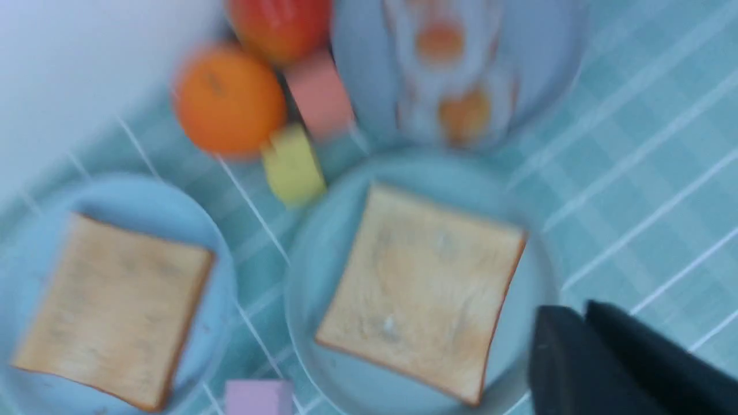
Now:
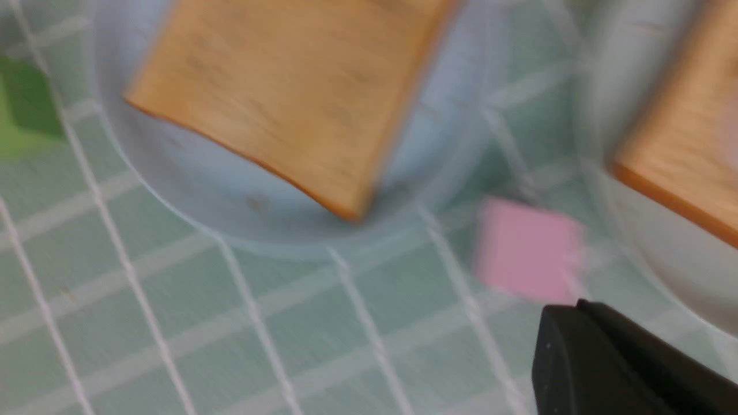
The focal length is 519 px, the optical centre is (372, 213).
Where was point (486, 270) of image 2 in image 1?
out of view
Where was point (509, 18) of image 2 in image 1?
[251, 260]
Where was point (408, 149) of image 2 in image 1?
[195, 355]
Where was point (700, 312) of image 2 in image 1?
out of view
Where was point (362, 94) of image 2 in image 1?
[156, 329]
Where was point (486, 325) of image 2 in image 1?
out of view
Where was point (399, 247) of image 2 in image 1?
out of view
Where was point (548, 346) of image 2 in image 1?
on the gripper
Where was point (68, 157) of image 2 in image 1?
out of view
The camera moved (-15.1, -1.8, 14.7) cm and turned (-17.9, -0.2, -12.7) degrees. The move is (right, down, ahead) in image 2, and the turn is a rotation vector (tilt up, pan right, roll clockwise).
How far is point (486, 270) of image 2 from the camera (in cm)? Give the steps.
Match in image 1: out of view, so can't triangulate
Depth ≈ 20.9 cm
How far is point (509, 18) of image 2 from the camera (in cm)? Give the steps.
Match in image 1: (251, 260)
Lens distortion: small
Without the rotation = (251, 260) rotated by (17.9, 0.2, 12.7) degrees = (260, 68)
Parallax in x = 260 - 509 = -249 px
Pixels from centre = 260 - 372 = -112 px
Depth = (focal length × move right - pixels from centre × move ahead) / parallax = (519 × (-15.1) - (-112) × 14.7) / (-249) = (-7836.9 - (-1646.4)) / (-249) = -6190.5 / (-249) = 24.9 cm
